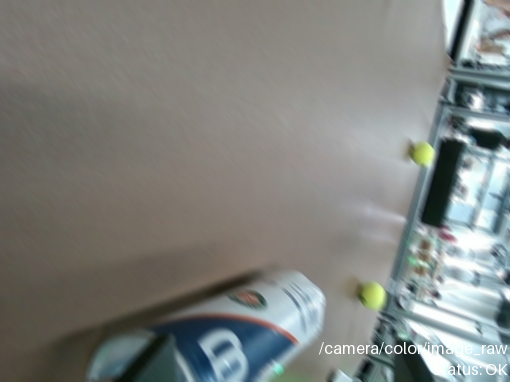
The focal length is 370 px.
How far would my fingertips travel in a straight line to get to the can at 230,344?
Around 0.073 m

